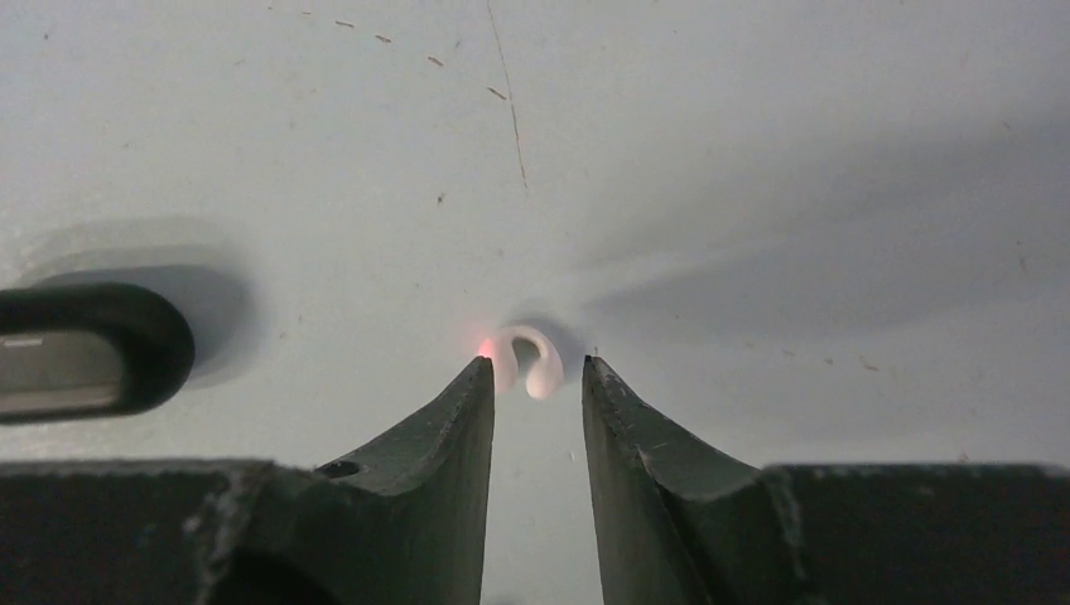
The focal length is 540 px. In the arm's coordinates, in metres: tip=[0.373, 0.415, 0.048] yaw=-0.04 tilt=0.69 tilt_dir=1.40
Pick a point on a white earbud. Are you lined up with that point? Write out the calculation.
White earbud: at (548, 371)
Going straight down, the gripper lands at: (529, 340)
Error right in the image ≈ 0.006 m
Error up in the image ≈ -0.011 m
Image right, in the arm's axes = (cos(yaw), sin(yaw)) = (cos(-0.04), sin(-0.04)) = (0.999, -0.040)
Image up, in the arm's axes = (-sin(yaw), cos(yaw)) = (0.040, 0.999)
Move = error right * image right + error up * image up = 0.006 * (0.999, -0.040) + (-0.011) * (0.040, 0.999) = (0.006, -0.011) m
Goal = tip + move = (0.373, 0.415) + (0.006, -0.011) = (0.379, 0.404) m
Distance to move = sqrt(0.006^2 + (-0.011)^2) = 0.013 m
Lined up (within 0.02 m)? 0.013 < 0.02, so yes
